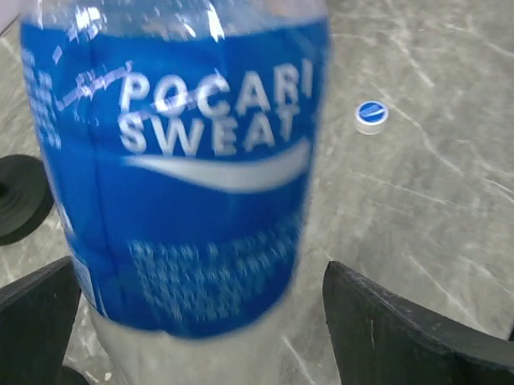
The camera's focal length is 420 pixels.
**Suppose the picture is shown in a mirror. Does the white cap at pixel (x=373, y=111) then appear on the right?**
no

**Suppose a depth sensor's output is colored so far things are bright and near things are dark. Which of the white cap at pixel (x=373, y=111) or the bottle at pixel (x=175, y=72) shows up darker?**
the bottle

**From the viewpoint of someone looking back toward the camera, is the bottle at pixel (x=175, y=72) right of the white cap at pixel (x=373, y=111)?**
yes

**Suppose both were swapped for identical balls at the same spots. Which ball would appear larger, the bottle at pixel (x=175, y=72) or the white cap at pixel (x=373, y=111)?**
the bottle

